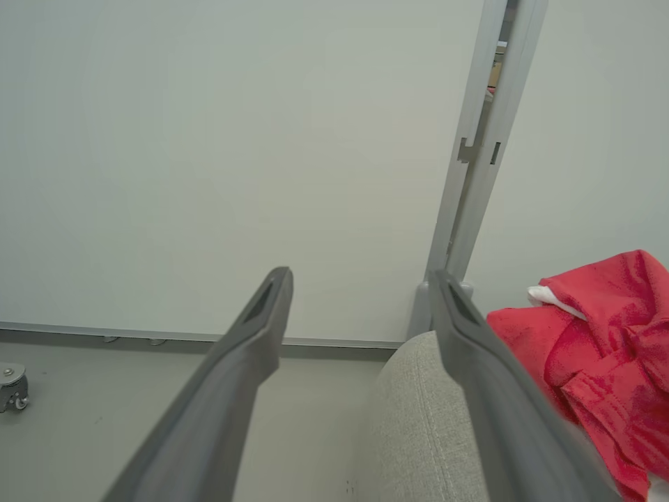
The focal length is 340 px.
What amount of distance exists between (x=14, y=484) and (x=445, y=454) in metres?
0.609

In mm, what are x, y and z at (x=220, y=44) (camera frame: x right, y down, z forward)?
(-143, -258, 453)

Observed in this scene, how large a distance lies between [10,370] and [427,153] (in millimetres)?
758

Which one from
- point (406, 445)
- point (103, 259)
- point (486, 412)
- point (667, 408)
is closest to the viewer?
point (486, 412)

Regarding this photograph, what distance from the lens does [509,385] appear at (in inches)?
2.69

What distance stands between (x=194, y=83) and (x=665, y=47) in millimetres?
600

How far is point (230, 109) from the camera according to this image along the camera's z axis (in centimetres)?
48.5

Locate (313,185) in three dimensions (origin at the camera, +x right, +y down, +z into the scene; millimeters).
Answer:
(-30, -97, 523)

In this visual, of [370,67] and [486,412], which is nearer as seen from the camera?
[486,412]

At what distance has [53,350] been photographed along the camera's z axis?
2.284 ft

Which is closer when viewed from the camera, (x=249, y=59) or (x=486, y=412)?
(x=486, y=412)

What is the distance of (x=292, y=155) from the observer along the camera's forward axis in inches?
19.96

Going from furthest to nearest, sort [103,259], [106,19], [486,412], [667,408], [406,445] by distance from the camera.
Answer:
[103,259]
[106,19]
[406,445]
[667,408]
[486,412]

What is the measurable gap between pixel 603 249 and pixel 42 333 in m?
1.096

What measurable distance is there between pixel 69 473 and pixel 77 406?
0.432ft

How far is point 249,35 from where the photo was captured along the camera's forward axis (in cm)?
44.7

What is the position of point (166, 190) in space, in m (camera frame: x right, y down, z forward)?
(-0.254, -0.091, 0.536)

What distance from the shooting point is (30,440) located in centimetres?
51.7

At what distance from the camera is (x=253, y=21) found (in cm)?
44.1

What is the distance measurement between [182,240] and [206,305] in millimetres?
129

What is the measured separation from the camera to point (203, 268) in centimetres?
59.3

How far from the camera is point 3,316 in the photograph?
64.6 centimetres

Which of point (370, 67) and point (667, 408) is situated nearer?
point (667, 408)
